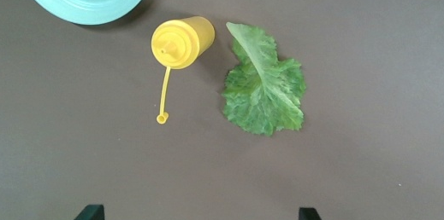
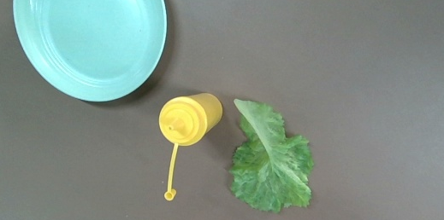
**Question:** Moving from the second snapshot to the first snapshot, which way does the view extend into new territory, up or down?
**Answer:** down

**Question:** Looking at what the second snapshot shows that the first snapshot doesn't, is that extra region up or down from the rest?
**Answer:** up

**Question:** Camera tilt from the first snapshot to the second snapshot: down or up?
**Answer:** up

